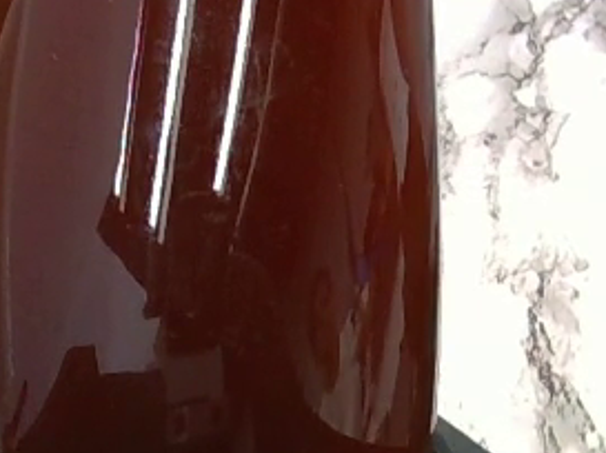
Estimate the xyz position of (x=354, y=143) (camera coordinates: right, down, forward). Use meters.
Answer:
(0.005, -0.009, 0.099)

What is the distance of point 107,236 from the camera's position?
89 millimetres

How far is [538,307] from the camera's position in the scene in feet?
1.024

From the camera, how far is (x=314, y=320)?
96 millimetres

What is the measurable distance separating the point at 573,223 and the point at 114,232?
28.5cm

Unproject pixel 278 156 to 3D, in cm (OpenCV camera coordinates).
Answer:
(-0.3, -0.7, 9.4)

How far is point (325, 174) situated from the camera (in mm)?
97

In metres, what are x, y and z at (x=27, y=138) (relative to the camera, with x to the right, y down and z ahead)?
(-0.030, -0.010, 0.093)

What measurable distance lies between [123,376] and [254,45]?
0.037 meters

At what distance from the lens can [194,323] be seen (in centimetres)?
8.9

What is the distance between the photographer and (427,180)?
111 mm

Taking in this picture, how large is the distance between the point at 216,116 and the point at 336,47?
0.016 meters

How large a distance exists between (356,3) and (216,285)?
0.116 ft

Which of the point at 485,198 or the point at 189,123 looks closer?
the point at 189,123

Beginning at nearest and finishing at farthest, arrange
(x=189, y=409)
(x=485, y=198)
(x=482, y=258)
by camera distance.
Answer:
(x=189, y=409), (x=482, y=258), (x=485, y=198)

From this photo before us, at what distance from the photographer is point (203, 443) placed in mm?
89

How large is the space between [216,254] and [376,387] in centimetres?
2.7

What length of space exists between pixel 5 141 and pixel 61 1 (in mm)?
16

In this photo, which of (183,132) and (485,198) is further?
(485,198)

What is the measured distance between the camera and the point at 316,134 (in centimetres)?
9.6

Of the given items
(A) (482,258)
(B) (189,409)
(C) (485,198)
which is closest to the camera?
(B) (189,409)

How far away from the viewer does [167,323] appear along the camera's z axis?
3.49 inches
